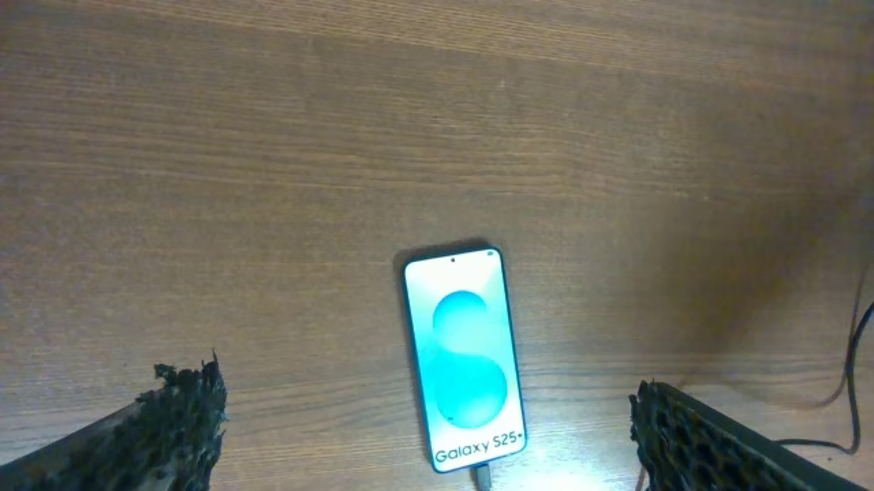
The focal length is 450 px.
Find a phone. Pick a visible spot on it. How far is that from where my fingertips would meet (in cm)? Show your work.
Where the fingertips would meet: at (433, 403), depth ~ 9.5 cm
Phone: at (456, 295), depth ~ 32.0 cm
Forward = object depth - fingertip depth = 32.0 - 9.5 = 22.5 cm
Right of the fingertips ~ 1.5 cm
Down from the fingertips ~ 0.2 cm
Distance = sqrt(forward**2 + right**2 + down**2) = sqrt(22.5**2 + 1.5**2 + 0.2**2) = 22.6 cm
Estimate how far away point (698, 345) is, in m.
0.385
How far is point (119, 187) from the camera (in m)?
0.275
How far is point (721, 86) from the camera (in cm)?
39.0
